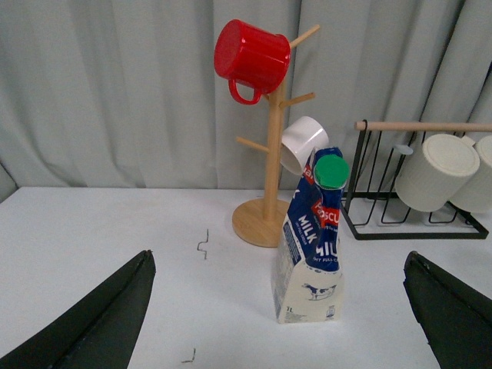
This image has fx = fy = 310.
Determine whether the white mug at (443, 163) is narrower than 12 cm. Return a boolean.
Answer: True
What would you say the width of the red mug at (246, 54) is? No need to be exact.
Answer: Roughly 9 cm
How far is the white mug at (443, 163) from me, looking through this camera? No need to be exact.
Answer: Roughly 41 cm
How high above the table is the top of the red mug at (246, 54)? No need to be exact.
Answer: Roughly 31 cm
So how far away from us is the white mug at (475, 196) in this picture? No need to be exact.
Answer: Roughly 45 cm
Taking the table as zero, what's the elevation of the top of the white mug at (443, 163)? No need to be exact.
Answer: Roughly 17 cm
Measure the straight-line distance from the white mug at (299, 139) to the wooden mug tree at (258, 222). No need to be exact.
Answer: Roughly 15 cm
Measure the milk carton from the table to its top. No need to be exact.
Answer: Roughly 21 cm
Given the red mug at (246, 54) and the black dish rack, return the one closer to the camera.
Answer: The red mug
